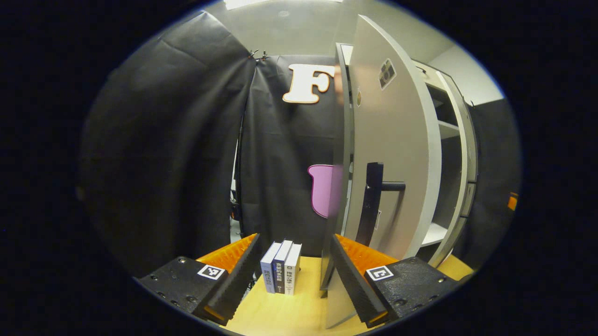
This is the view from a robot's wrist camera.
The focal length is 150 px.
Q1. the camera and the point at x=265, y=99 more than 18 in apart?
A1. Yes.

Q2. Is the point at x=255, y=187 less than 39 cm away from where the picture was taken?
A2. No.

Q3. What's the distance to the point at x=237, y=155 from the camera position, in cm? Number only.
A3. 67.7

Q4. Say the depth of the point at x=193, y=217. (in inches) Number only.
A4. 17.9

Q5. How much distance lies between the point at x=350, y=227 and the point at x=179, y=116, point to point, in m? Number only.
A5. 0.617

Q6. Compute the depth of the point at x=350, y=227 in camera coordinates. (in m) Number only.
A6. 0.306

